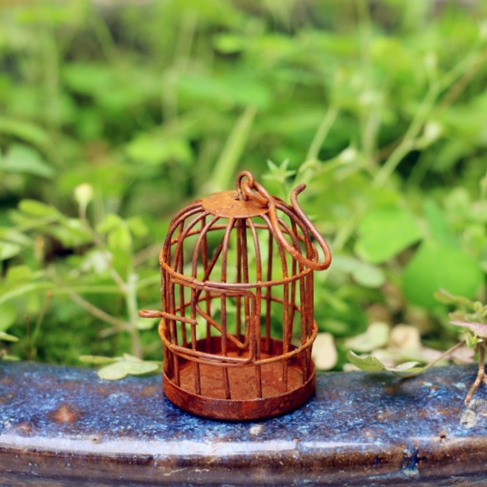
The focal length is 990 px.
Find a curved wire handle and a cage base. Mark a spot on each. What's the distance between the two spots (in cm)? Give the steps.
Curved wire handle: pixel (274, 220), depth ~ 20.9 cm
Cage base: pixel (240, 390), depth ~ 22.8 cm
Gap across the image ~ 4.0 cm
Depth gap = 22.8 - 20.9 = 1.9 cm
Distance = sqrt(gap across the image**2 + depth gap**2) = sqrt(4.0**2 + 1.9**2) = 4.4 cm
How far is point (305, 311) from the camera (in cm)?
22.7
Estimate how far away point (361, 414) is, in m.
0.22
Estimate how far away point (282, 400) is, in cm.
22.0
